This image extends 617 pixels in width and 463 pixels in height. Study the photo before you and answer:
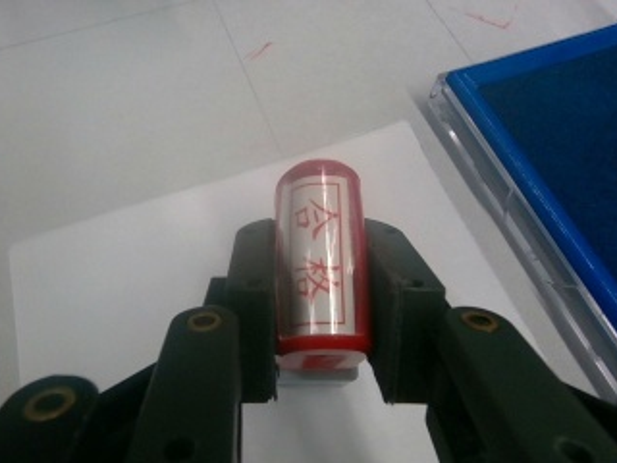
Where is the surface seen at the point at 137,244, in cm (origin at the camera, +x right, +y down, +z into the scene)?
(-5.7, 0.4, 13.6)

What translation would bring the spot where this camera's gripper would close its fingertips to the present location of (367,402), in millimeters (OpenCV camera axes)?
(16, 43, 9)

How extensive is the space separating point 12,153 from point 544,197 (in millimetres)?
187

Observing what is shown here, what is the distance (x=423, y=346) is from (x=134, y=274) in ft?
0.312

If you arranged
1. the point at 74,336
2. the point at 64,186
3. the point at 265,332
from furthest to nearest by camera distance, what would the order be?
the point at 64,186
the point at 74,336
the point at 265,332

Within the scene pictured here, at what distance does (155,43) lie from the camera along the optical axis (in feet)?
0.578

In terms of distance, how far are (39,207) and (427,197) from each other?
0.137 m

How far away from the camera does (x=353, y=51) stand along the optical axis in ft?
0.592

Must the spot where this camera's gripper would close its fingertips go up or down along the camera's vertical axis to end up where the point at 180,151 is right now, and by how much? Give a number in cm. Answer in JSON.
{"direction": "up", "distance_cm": 3.7}

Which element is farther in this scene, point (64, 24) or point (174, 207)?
point (64, 24)

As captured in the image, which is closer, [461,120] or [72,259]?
[72,259]

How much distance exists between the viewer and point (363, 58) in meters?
0.179

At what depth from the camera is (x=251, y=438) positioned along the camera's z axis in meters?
0.116

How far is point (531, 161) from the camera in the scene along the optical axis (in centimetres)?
14.4

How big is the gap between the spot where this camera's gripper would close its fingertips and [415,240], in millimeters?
46

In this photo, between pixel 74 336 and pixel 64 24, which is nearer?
pixel 74 336

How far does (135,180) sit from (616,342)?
0.521 ft

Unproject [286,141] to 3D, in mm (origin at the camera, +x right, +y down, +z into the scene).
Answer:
(-9, -34, 160)

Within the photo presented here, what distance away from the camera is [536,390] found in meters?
0.056

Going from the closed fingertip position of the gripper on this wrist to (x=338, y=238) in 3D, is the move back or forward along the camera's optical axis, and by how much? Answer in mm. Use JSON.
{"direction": "back", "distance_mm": 24}

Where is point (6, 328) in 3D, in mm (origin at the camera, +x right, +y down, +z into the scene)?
(-95, 31, 124)

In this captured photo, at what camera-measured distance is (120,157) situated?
0.152 metres

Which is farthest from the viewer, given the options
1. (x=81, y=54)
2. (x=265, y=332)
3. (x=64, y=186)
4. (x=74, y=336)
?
(x=81, y=54)

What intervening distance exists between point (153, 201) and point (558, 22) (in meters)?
0.192

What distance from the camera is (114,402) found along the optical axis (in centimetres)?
6.2

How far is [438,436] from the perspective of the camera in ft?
0.239
